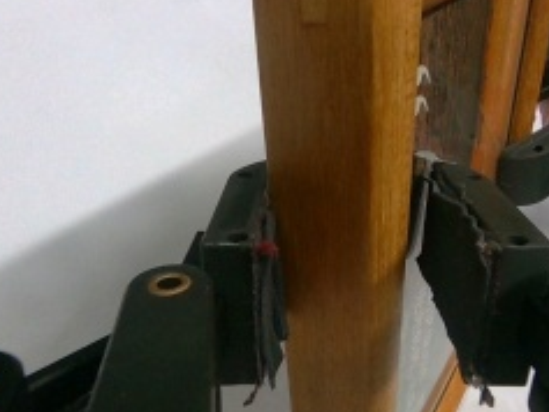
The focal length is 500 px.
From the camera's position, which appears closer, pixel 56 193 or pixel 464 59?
pixel 464 59

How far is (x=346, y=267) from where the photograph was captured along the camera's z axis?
0.08m

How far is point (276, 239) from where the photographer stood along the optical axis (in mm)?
89

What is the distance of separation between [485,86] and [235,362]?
0.313 ft

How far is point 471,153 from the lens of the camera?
0.13m

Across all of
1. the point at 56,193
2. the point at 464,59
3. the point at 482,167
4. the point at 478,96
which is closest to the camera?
the point at 464,59

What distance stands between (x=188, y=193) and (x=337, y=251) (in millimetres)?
158

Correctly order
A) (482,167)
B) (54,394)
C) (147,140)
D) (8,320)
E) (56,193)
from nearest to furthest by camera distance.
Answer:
(54,394) < (482,167) < (8,320) < (56,193) < (147,140)

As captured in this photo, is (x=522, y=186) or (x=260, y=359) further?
(x=522, y=186)

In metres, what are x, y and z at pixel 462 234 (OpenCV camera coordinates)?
(0.030, 0.005, 0.079)

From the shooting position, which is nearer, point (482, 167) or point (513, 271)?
point (513, 271)

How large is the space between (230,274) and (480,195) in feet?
0.14

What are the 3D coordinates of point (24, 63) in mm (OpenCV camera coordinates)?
(-125, -72, 256)

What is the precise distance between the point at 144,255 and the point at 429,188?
14.2 cm

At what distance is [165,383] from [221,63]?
27.5cm

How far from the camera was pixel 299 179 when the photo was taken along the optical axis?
0.266ft

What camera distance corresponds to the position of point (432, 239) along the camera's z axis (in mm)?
90

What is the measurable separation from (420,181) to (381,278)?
21 millimetres

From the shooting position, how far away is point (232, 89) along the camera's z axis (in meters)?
0.29

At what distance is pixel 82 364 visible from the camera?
71mm

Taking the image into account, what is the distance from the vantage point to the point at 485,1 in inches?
4.20

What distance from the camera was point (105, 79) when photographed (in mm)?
265

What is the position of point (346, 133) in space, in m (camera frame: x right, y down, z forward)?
(0.011, -0.011, 0.072)
